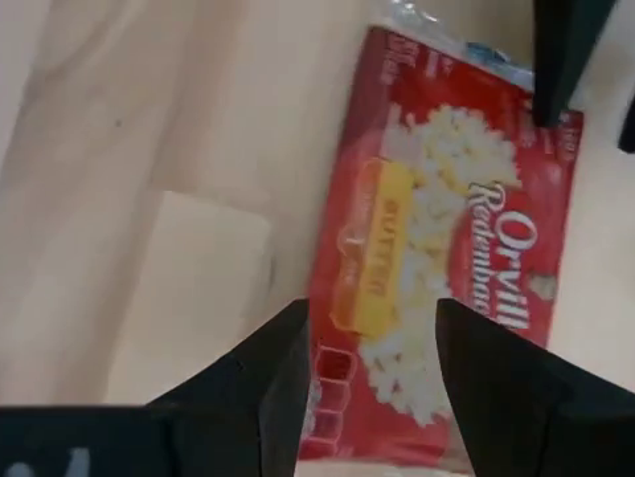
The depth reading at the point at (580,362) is 187 millimetres.
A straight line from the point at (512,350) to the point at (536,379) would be 10 millimetres long.
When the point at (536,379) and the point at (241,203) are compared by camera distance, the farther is the point at (241,203).
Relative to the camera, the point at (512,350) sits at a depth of 74 millimetres.
